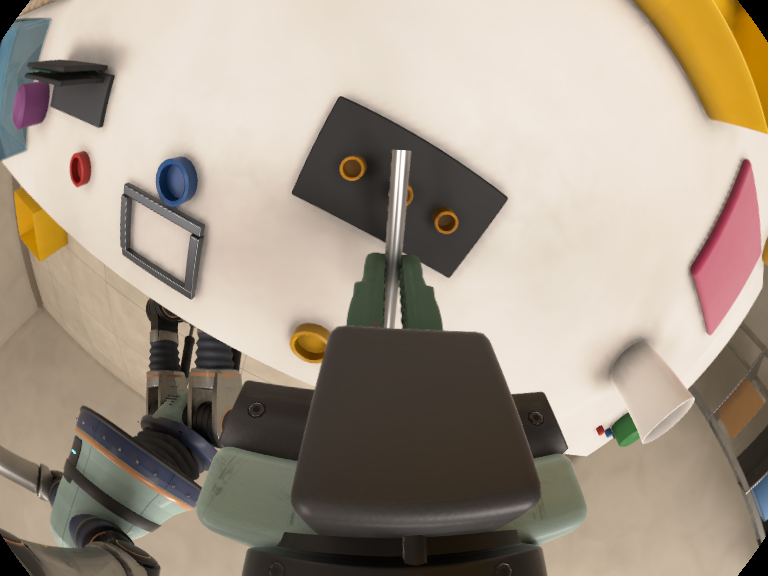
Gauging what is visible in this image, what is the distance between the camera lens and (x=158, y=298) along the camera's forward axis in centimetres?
25.7

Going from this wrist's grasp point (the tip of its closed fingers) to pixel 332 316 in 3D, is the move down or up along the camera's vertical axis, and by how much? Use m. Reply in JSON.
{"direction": "down", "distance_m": 0.040}

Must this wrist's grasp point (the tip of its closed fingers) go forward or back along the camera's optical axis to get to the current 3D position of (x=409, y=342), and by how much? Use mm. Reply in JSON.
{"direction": "back", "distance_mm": 121}

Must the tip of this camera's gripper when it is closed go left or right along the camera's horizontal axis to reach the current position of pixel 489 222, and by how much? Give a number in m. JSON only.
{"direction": "right", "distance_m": 0.073}

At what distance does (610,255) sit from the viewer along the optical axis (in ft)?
0.67

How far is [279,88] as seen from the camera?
152 millimetres

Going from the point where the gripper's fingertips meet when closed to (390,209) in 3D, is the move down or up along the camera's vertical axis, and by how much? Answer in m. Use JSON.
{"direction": "up", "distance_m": 0.029}

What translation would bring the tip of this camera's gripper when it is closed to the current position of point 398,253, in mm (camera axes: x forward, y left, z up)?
(-11, -3, 6)

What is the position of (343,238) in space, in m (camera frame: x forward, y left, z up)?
(0.213, 0.032, 0.039)

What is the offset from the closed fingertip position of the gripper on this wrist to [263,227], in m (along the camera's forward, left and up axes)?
(0.042, 0.105, 0.037)

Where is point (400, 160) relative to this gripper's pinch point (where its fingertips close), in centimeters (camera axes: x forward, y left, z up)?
(-3.8, -0.3, 5.2)

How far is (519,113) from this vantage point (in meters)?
0.15

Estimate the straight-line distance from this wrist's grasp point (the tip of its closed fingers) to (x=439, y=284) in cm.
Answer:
7.7

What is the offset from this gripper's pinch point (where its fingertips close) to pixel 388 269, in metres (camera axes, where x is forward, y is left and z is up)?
(-0.006, 0.002, -0.003)

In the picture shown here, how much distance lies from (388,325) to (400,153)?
0.11 metres

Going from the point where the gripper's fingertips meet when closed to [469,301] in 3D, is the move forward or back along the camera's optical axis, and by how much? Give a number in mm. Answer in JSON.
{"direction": "forward", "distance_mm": 71}

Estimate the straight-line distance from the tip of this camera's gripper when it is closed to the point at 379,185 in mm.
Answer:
59

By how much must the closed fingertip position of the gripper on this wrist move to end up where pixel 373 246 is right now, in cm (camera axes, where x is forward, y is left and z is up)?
(4.8, 1.3, 1.9)
